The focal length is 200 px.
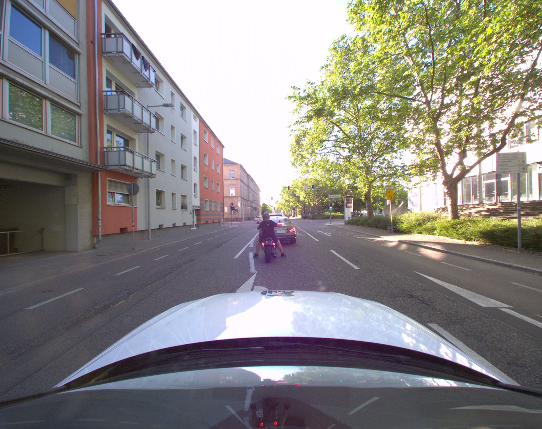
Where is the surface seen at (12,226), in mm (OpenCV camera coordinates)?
(-11761, 580, 9091)

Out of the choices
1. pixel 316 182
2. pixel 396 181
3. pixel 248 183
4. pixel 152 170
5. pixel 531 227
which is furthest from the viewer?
pixel 248 183

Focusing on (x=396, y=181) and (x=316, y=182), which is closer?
(x=396, y=181)

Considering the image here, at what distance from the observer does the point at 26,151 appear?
20.8 ft

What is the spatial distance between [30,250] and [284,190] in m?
68.4

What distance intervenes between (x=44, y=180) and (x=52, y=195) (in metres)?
1.34

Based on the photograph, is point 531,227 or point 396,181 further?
point 396,181

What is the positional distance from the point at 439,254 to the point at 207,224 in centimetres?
2238

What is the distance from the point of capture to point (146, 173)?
11636mm

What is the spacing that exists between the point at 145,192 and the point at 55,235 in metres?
4.86

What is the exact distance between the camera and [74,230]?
8.89 m

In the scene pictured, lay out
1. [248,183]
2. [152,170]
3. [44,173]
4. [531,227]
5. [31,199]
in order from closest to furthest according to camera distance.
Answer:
1. [531,227]
2. [44,173]
3. [31,199]
4. [152,170]
5. [248,183]

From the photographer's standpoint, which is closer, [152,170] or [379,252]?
[379,252]

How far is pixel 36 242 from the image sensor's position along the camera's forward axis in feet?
29.8

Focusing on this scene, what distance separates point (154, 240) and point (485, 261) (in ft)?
52.2

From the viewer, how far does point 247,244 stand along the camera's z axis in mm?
10501

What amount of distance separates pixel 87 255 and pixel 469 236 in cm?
1687

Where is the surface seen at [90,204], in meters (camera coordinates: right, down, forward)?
(-8.56, -0.39, 9.39)

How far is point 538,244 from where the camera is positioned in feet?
22.5

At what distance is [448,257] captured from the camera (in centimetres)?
702

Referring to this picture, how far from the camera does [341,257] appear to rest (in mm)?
7058

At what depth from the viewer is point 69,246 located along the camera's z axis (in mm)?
8870

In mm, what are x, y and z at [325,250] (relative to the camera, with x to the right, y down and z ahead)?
(2128, 1537, 8539)
